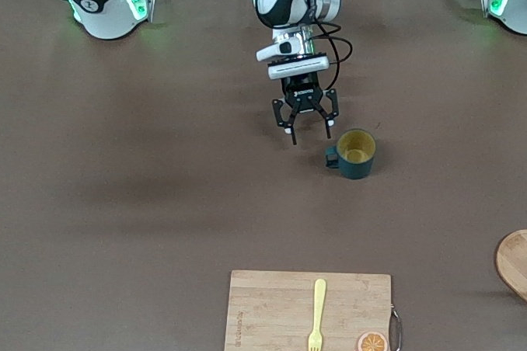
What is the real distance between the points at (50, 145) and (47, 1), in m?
0.427
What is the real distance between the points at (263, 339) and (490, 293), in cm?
47.2
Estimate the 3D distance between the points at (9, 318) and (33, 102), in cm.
51.4
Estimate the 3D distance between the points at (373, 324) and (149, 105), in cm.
72.7
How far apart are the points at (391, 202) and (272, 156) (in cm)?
28.8
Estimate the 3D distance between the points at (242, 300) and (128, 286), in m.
0.246
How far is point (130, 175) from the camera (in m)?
1.165
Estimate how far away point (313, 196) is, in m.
1.137
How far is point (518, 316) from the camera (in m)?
1.031
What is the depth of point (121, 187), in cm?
115.2
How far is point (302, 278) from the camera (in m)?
1.055
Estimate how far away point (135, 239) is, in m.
1.112
